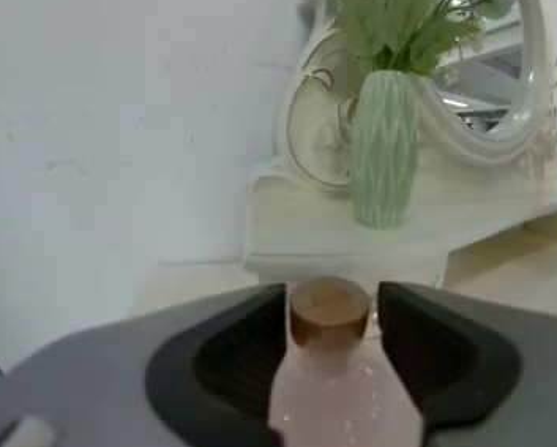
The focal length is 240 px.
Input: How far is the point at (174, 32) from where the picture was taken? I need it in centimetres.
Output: Roughly 19.8 cm from the viewpoint.
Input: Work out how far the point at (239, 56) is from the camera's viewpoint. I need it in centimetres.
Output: It's about 21.6 cm away.
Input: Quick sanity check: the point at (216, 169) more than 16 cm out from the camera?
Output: yes
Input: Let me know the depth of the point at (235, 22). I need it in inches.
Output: The depth is 7.9 in.
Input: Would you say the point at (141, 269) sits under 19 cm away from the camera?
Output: no
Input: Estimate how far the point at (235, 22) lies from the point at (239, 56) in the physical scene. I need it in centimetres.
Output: Approximately 3.9 cm.
